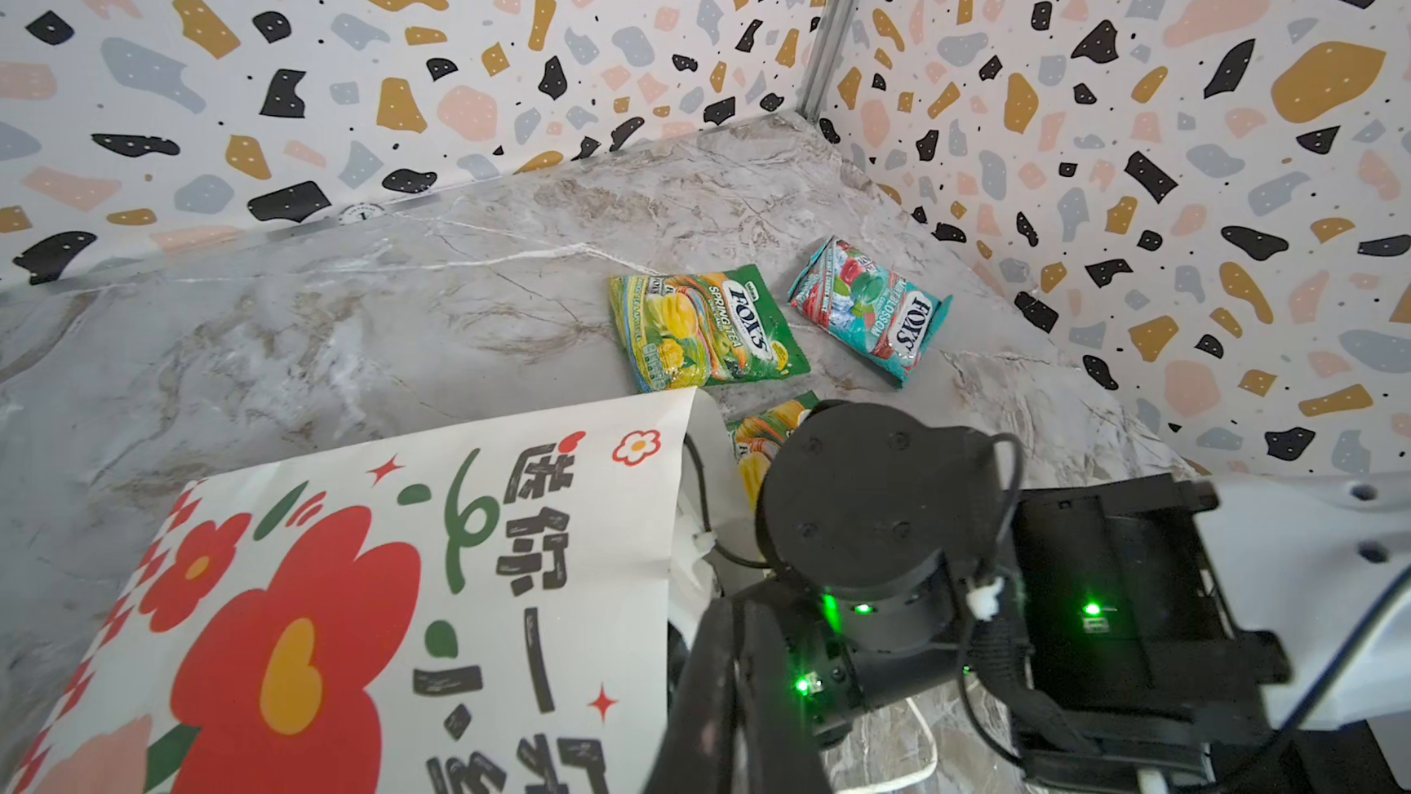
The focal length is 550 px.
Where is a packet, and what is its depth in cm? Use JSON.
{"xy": [704, 330], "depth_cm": 48.9}
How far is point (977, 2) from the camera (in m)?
0.645
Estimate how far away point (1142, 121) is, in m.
0.568
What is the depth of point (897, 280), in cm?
59.2
